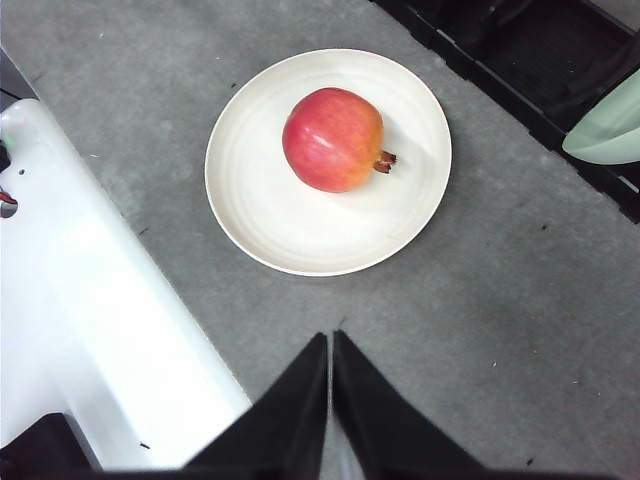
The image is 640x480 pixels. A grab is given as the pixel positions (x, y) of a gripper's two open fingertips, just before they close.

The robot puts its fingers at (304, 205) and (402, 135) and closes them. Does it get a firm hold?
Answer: No

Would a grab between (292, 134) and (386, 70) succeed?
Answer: No

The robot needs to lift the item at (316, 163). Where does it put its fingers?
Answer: [[276, 155], [394, 129]]

